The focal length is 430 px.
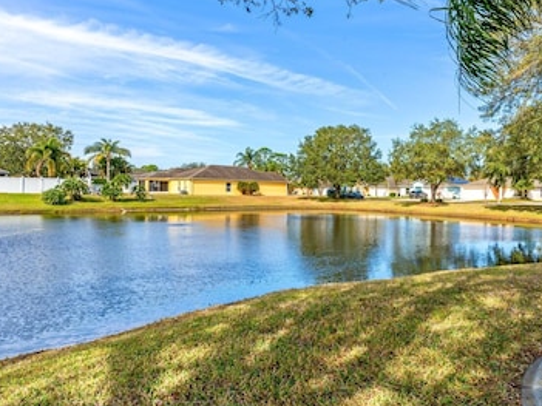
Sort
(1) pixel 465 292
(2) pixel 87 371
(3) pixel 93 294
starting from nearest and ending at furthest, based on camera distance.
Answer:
(2) pixel 87 371 < (1) pixel 465 292 < (3) pixel 93 294

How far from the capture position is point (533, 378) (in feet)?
9.18

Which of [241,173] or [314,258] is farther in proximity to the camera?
[241,173]

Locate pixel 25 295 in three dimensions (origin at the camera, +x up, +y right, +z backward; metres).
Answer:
(-1.93, -4.99, -10.01)

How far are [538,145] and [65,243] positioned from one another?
1916 centimetres

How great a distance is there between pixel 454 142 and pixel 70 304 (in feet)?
129

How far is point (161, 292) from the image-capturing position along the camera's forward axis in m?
9.92

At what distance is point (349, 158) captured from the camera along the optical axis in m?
48.9

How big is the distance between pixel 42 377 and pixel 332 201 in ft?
152

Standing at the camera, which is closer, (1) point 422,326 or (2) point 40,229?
(1) point 422,326

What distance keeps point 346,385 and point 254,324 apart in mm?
1779

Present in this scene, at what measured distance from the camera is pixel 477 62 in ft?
10.2

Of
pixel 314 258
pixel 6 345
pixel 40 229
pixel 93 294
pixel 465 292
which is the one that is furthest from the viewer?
pixel 40 229

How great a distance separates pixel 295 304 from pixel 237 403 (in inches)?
101

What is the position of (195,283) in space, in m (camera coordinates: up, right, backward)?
(-1.92, -1.69, -10.75)

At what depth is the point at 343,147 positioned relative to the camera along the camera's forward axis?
160 ft

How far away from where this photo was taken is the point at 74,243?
18.2 metres

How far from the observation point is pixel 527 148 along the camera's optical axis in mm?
17845

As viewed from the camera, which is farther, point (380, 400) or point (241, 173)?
point (241, 173)

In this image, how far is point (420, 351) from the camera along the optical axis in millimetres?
3549

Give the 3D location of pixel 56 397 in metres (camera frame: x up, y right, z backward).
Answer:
(-1.37, -1.47, -3.36)

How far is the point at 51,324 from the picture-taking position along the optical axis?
7930 millimetres

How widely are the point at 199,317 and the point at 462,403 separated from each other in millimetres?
3686
